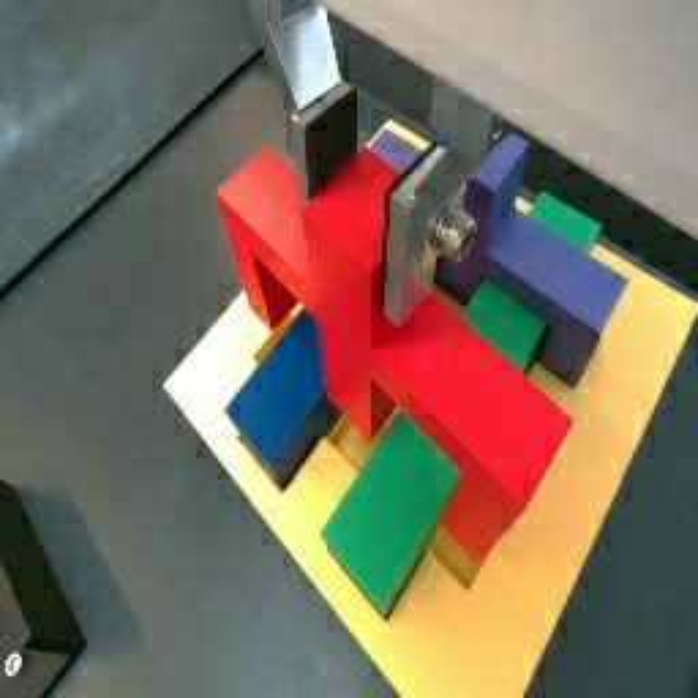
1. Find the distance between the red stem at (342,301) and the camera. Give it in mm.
Approx. 160 mm
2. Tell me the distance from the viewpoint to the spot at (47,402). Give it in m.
Approx. 0.341 m
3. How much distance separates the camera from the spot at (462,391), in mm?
Approx. 152 mm
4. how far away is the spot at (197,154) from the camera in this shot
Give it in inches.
Approx. 17.2 in
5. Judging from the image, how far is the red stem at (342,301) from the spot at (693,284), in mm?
Approx. 294 mm
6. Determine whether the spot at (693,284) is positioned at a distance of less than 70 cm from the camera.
Yes
